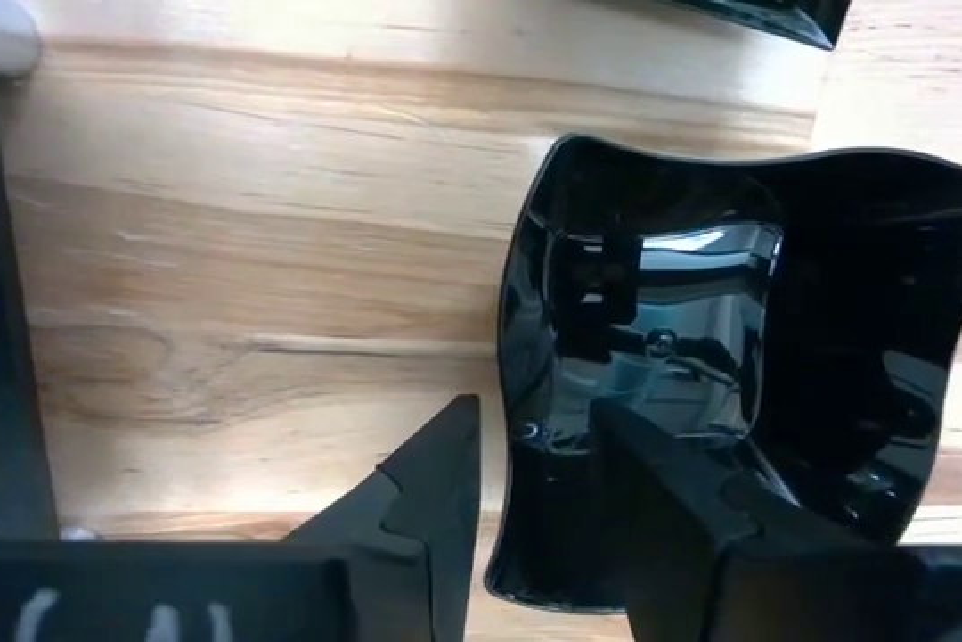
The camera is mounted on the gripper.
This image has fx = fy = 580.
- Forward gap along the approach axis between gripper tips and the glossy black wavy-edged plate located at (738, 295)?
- About 0.5 in.
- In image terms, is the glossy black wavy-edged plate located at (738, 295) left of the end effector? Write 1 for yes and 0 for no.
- 0
